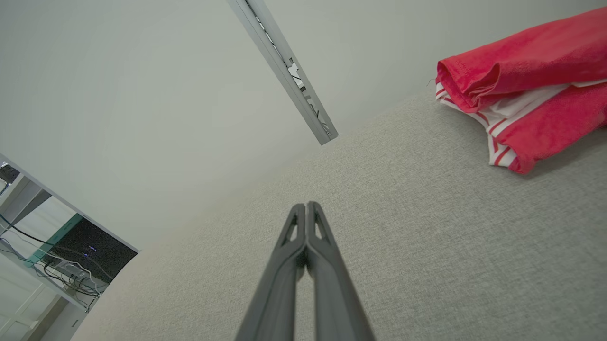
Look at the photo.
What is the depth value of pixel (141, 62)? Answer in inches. 24.5in
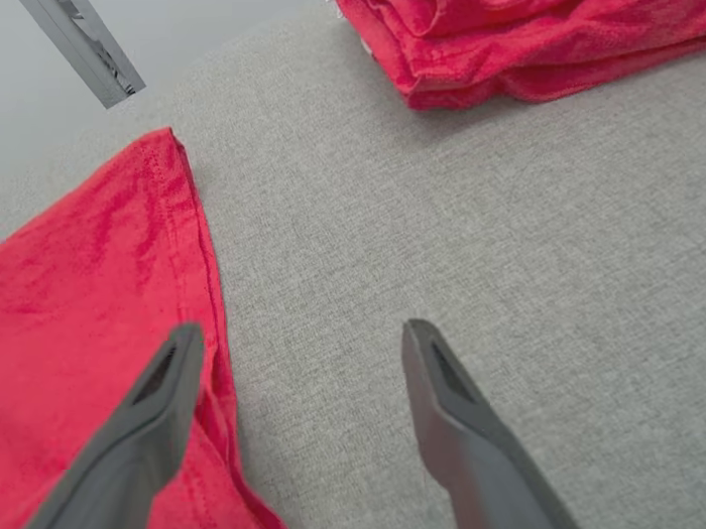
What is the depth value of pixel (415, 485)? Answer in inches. 6.0in
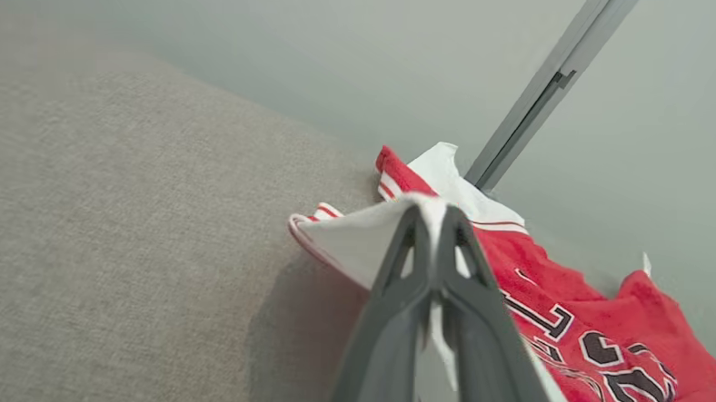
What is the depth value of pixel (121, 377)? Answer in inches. 8.4in
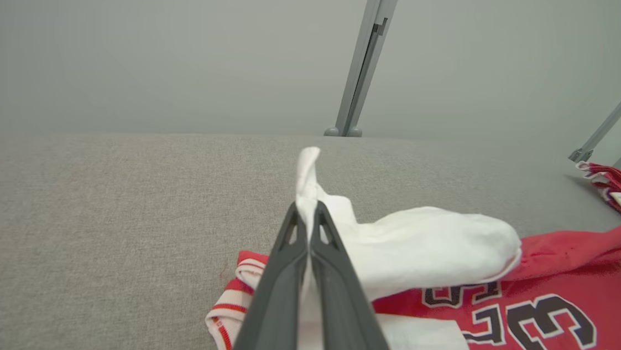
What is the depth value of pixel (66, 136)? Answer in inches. 12.8in
